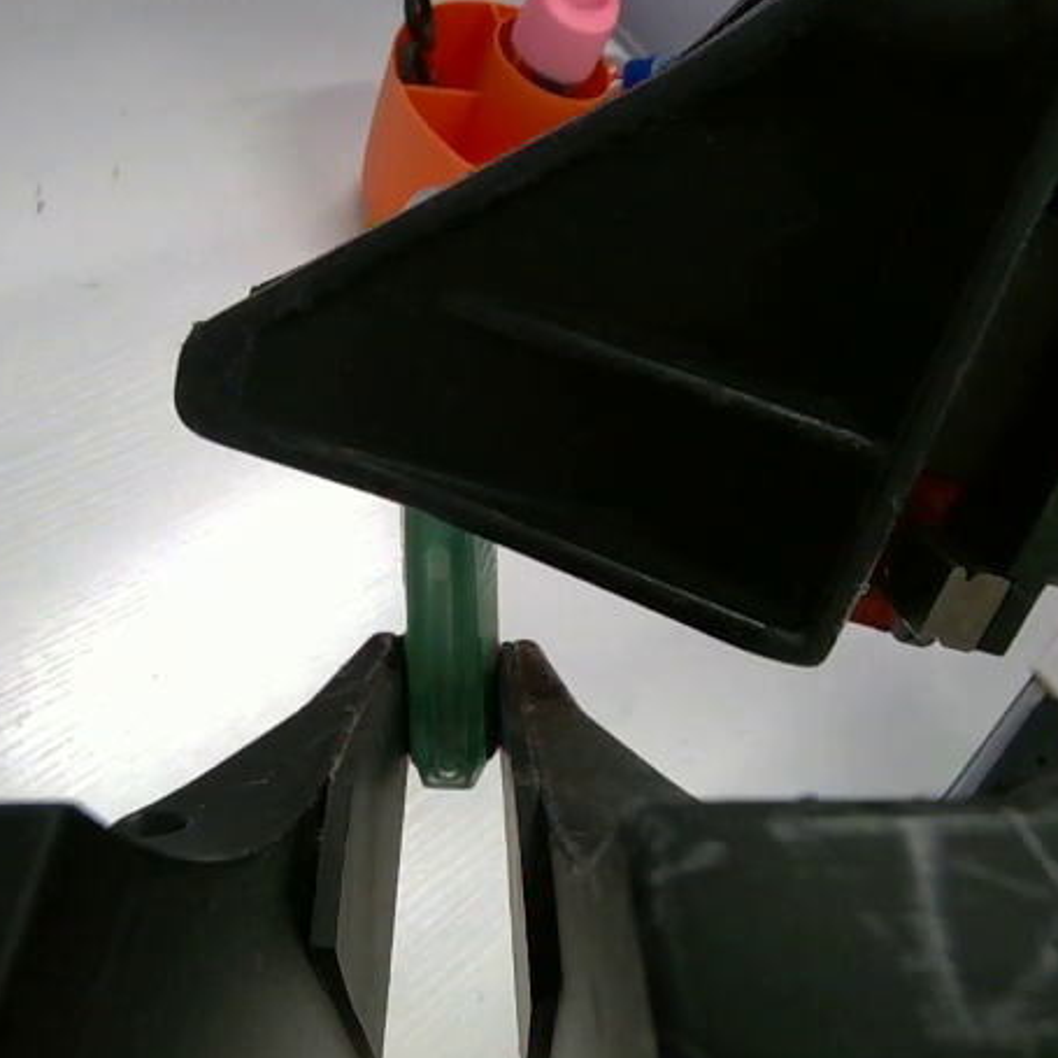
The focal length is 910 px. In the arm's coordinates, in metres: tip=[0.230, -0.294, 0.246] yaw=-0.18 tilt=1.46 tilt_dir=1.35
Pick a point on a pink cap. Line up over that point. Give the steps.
Pink cap: at (563, 22)
Where the gripper would land: (454, 656)
Error right in the image ≈ 0.064 m
Error up in the image ≈ 0.342 m
Image right, in the arm's axes = (cos(yaw), sin(yaw)) = (cos(-0.18), sin(-0.18)) = (0.984, -0.179)
Image up, in the arm's axes = (-sin(yaw), cos(yaw)) = (0.179, 0.984)
Move = error right × image right + error up × image up = 0.064 × (0.984, -0.179) + 0.342 × (0.179, 0.984) = (0.124, 0.325) m
New position = tip + move = (0.230, -0.294) + (0.124, 0.325) = (0.354, 0.031) m
Distance to move = √(0.124² + 0.325²) = 0.348 m
Lined up to begin with (within 0.02 m)? 0.348 ≥ 0.02, so no
